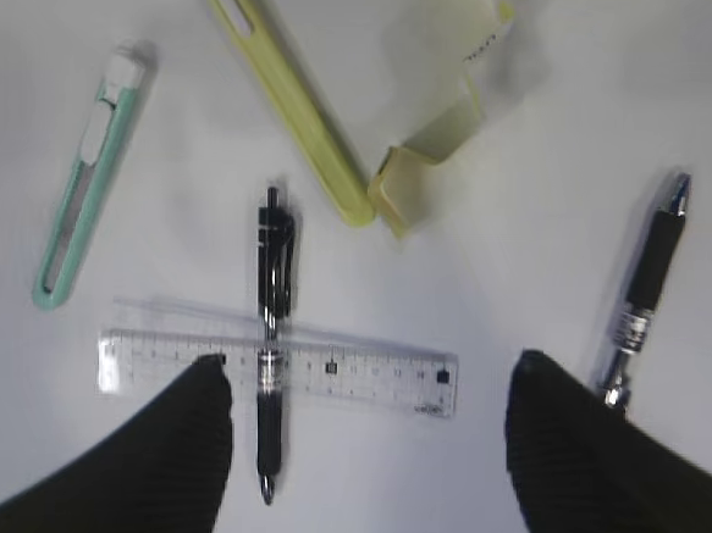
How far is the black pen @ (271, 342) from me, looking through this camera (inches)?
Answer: The estimated depth of the black pen @ (271, 342) from the camera is 10.8 in.
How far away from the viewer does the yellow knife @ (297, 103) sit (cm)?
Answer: The distance from the camera to the yellow knife @ (297, 103) is 25.2 cm.
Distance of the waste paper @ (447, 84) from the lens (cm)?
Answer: In this image, the depth of the waste paper @ (447, 84) is roughly 24.6 cm.
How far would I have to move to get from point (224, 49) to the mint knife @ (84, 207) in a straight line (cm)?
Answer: Going straight from point (224, 49) to the mint knife @ (84, 207) covers 10.1 cm.
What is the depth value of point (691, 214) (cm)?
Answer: From the viewpoint of this photo, point (691, 214) is 23.5 cm away.
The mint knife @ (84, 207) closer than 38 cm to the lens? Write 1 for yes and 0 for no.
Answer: 1
